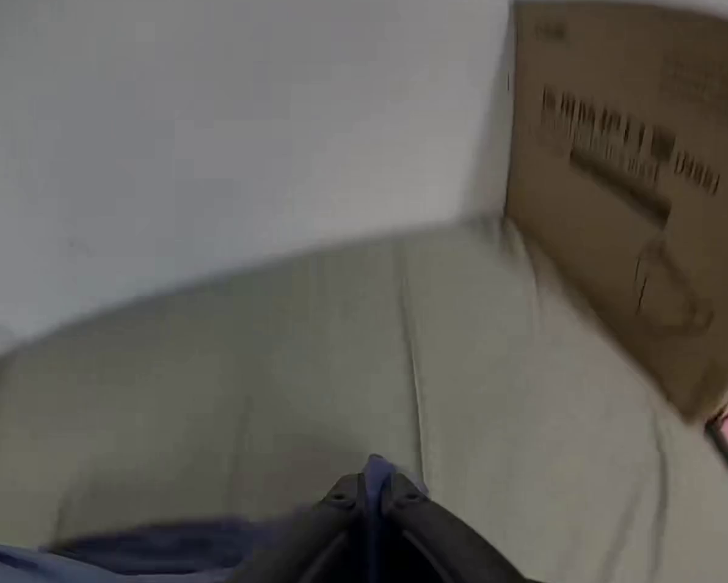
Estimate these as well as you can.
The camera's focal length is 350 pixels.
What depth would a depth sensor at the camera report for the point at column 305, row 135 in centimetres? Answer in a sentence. The camera sees the point at column 305, row 135 at a depth of 57.6 cm.
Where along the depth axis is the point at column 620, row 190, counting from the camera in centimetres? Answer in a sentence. The camera sees the point at column 620, row 190 at a depth of 40.5 cm.
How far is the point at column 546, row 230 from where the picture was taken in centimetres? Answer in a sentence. From where the picture was taken, the point at column 546, row 230 is about 61.0 cm away.
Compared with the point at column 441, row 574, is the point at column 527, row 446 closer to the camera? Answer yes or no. No
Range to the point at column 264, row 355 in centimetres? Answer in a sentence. The depth at the point at column 264, row 355 is 44.7 cm.
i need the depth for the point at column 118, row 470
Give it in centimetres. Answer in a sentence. The point at column 118, row 470 has a depth from the camera of 32.2 cm.
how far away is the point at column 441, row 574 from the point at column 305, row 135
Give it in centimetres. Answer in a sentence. Going straight from the point at column 305, row 135 to the point at column 441, row 574 covers 63.1 cm.
